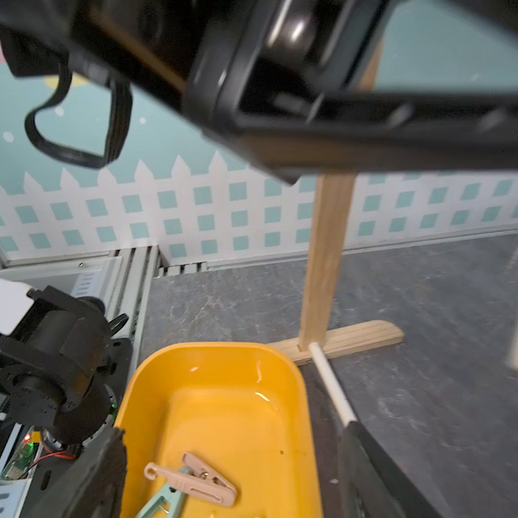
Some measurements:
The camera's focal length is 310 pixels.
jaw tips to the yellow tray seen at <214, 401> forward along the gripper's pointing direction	18.7 centimetres
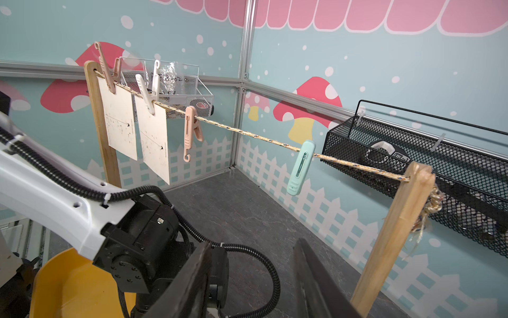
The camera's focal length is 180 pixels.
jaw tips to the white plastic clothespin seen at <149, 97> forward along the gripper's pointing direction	22.8 centimetres
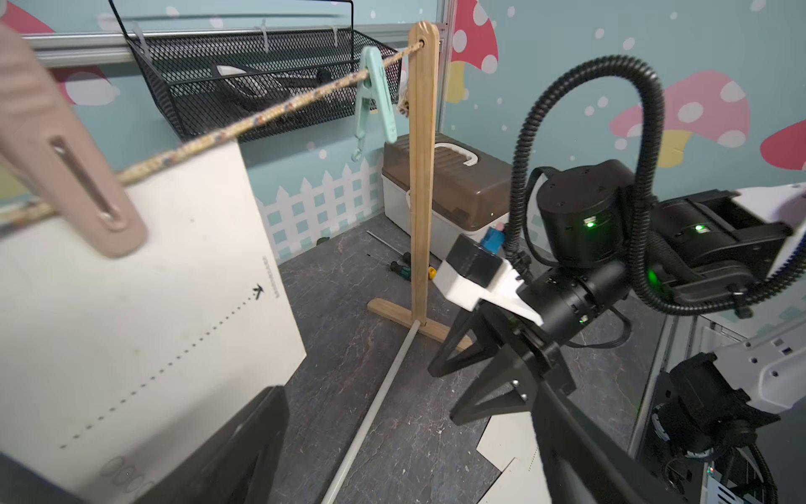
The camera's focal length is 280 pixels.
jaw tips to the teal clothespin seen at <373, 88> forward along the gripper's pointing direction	16.3 centimetres
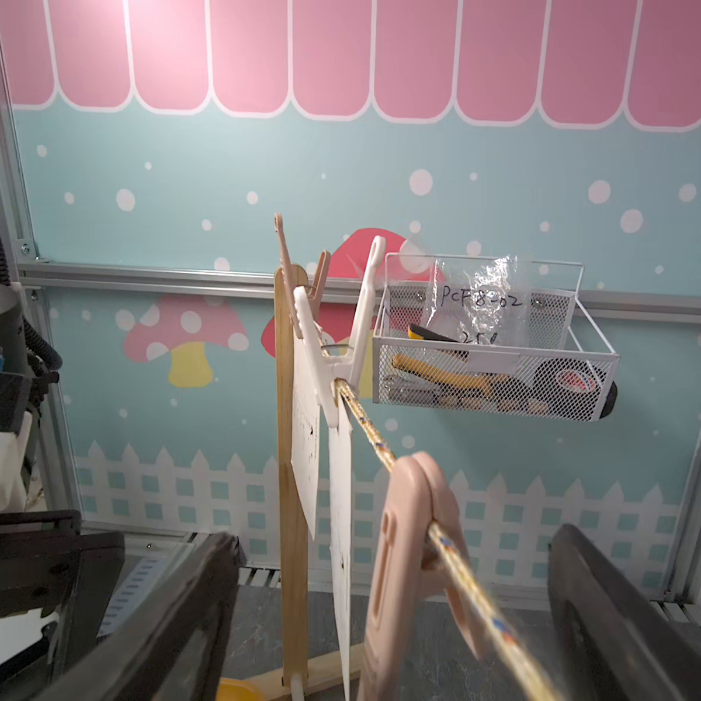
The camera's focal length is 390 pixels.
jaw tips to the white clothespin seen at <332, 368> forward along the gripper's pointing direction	8.2 centimetres
